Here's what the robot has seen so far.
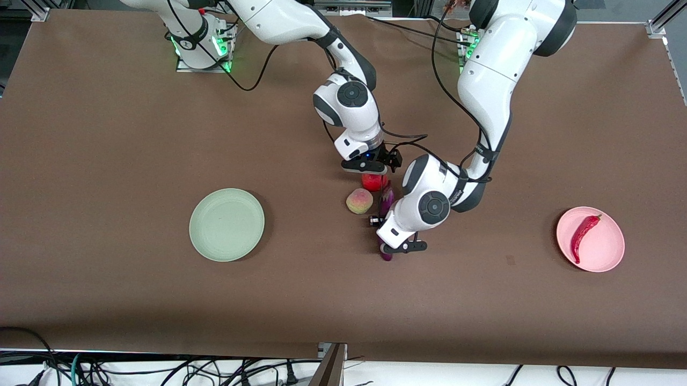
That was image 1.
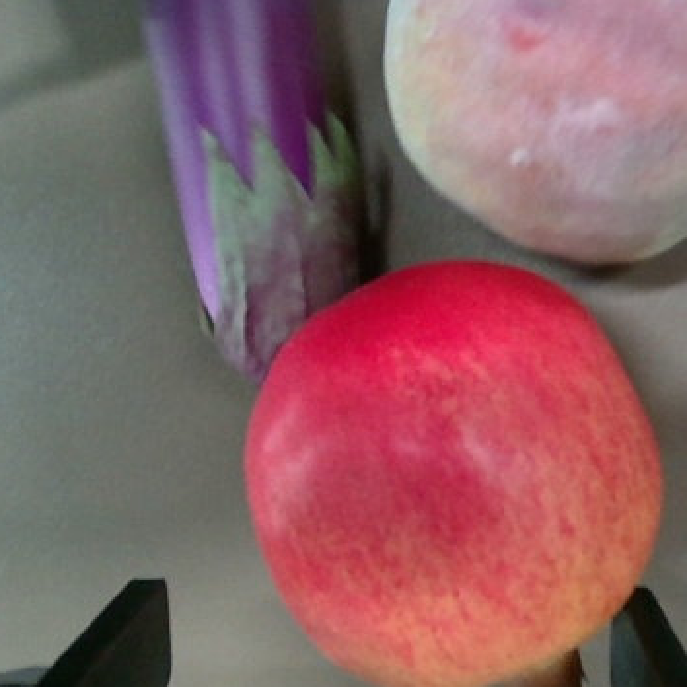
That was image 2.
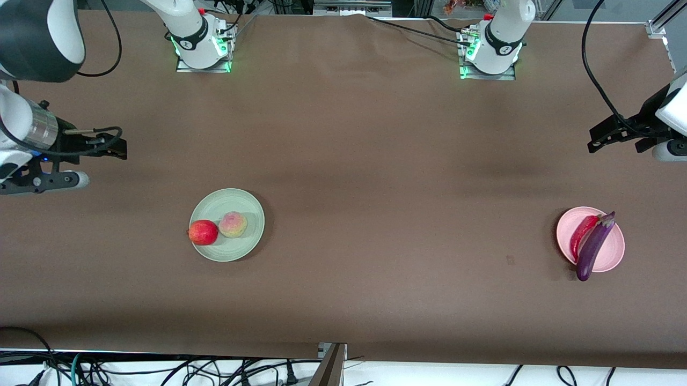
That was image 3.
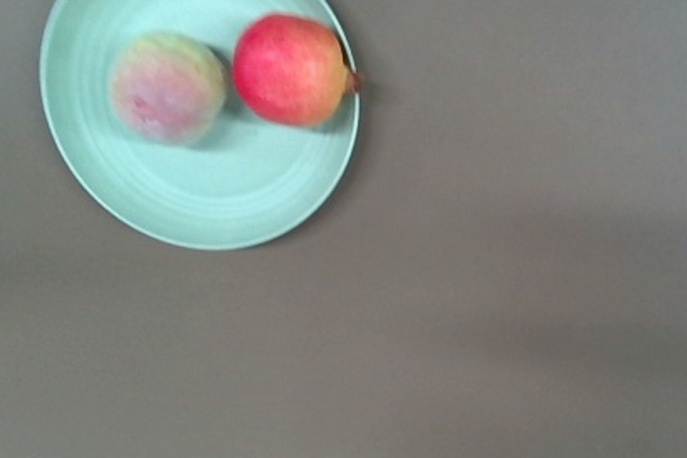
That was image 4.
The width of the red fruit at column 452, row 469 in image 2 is 7.1 centimetres.
